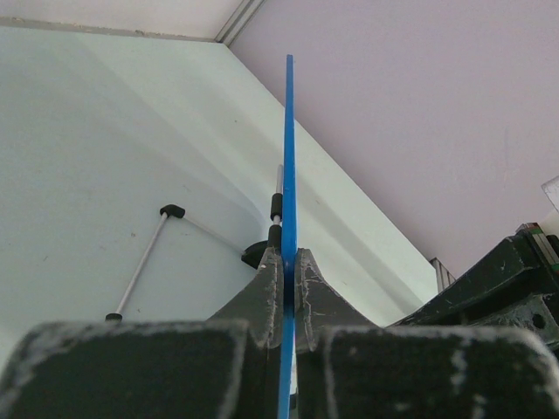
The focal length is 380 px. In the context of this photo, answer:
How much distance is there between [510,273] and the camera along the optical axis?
19.9 cm

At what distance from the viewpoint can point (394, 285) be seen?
2.143 feet

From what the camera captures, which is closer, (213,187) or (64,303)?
(64,303)

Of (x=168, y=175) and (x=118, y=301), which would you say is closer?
(x=118, y=301)

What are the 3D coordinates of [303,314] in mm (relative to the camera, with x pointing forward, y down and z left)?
(84, 24, -5)

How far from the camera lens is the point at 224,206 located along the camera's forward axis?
1.494 feet

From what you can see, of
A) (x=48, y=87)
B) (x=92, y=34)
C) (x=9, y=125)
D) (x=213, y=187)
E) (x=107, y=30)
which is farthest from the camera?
(x=107, y=30)

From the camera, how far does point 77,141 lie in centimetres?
36.1

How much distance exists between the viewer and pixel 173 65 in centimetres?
60.7

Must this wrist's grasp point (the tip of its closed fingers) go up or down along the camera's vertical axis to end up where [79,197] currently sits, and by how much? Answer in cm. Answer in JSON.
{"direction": "up", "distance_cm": 2.9}

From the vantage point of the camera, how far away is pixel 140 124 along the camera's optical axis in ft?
1.458

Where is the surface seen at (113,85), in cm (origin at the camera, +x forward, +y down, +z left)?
(45.8, -15.0, 19.8)

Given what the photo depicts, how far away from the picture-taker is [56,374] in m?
0.032

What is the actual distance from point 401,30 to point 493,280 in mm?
687

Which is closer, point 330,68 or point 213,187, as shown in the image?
point 213,187

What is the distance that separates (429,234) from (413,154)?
20.3 cm

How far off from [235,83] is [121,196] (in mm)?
459

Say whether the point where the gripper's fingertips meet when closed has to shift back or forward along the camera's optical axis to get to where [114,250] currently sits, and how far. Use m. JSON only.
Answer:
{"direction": "forward", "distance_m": 0.164}

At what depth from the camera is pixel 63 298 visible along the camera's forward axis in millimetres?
262

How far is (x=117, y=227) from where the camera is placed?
330 millimetres

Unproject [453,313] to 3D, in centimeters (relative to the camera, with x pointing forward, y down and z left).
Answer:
(22.9, 6.5, -10.9)

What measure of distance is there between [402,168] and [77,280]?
729mm

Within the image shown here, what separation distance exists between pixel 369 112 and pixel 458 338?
0.844 metres

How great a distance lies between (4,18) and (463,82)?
751mm

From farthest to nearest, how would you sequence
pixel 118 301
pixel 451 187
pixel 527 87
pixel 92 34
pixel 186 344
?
1. pixel 451 187
2. pixel 527 87
3. pixel 92 34
4. pixel 118 301
5. pixel 186 344

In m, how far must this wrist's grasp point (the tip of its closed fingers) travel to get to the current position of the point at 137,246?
0.223

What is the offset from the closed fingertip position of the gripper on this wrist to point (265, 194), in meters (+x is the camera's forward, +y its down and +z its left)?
(0.391, -0.041, 0.025)
